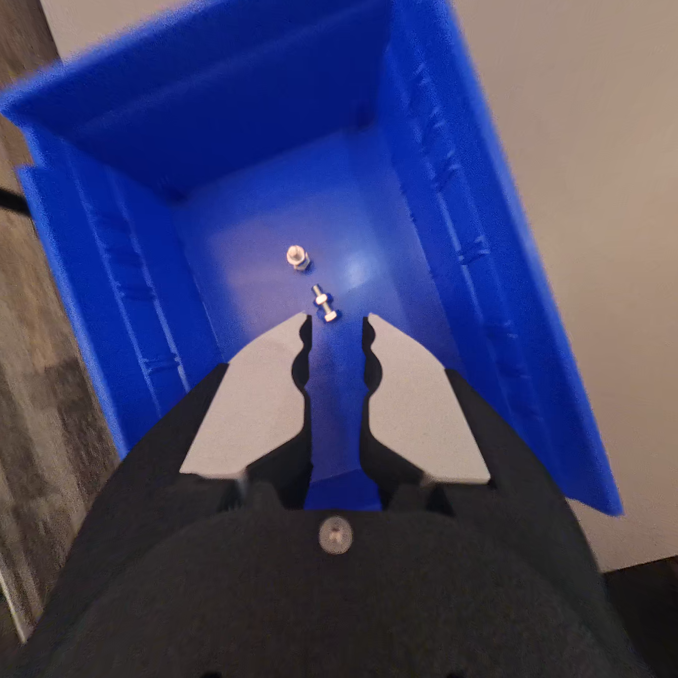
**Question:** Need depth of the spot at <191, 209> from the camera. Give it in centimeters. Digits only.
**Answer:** 23.7

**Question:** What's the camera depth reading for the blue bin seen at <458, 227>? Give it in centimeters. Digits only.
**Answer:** 16.5

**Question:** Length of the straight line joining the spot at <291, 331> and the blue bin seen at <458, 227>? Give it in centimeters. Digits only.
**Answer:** 12.0

